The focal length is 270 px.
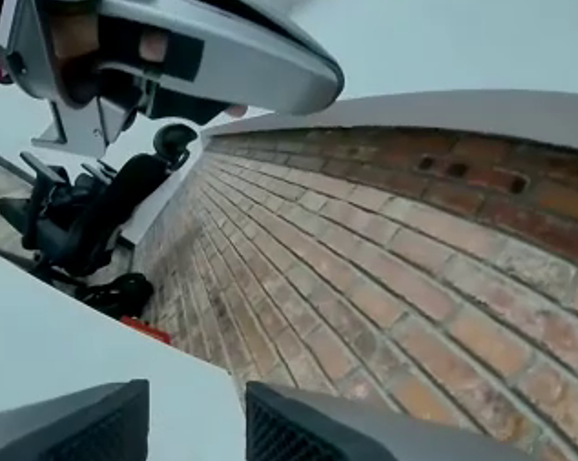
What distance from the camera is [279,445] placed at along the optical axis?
0.262 ft

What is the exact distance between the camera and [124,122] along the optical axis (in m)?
0.129

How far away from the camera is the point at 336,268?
1.923ft

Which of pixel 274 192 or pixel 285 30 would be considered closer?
pixel 285 30

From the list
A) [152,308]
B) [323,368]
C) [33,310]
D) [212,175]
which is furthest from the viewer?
[212,175]

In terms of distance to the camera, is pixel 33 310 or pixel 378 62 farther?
pixel 378 62

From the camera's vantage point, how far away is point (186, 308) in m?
0.929

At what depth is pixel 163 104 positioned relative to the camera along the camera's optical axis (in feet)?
0.441

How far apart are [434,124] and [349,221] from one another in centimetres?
26.0

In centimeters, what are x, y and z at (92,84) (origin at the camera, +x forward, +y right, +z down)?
(10.1, -8.8, -7.4)

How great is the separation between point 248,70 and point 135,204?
119.9cm

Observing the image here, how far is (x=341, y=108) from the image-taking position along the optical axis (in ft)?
2.298

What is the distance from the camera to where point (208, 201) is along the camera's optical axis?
1.426 m

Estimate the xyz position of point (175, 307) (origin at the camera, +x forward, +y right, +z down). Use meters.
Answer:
(1.001, -0.434, 0.309)

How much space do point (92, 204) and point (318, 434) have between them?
1.139m

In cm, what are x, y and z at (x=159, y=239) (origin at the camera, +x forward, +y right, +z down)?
(176.7, -88.7, 6.0)

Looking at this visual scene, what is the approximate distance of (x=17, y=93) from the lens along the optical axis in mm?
1476

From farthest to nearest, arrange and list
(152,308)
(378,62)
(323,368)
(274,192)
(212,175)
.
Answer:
(212,175)
(152,308)
(274,192)
(378,62)
(323,368)

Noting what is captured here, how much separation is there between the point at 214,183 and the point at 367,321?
1264mm

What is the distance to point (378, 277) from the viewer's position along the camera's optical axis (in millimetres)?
507

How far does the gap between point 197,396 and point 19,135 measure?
8.955 ft

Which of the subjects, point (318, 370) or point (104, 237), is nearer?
point (318, 370)

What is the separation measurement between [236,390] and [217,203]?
36.40 inches
